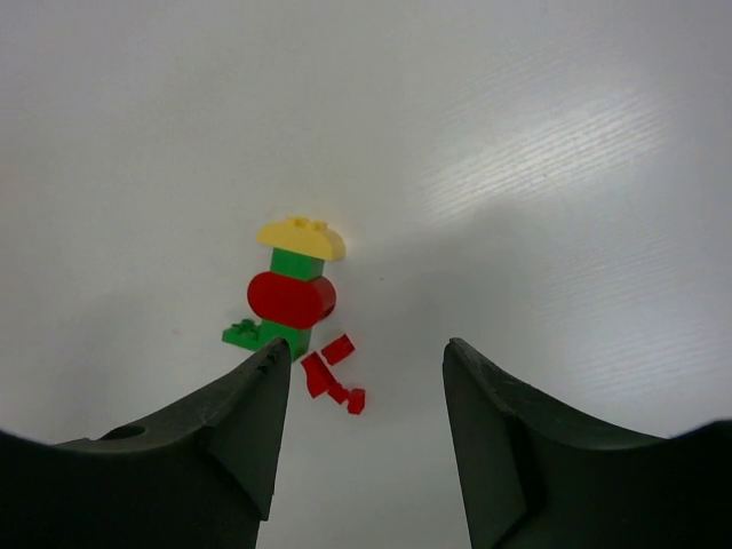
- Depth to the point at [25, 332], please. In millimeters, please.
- I'd say 450 millimeters.
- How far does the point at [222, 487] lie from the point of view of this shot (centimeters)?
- It's about 8.0 centimeters away.
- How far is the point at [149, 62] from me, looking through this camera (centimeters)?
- 37.1 centimeters or so.
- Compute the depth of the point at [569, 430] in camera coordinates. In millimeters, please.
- 72 millimeters or so.
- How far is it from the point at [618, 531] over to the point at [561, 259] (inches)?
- approx 11.4 inches
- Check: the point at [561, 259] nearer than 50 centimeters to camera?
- yes
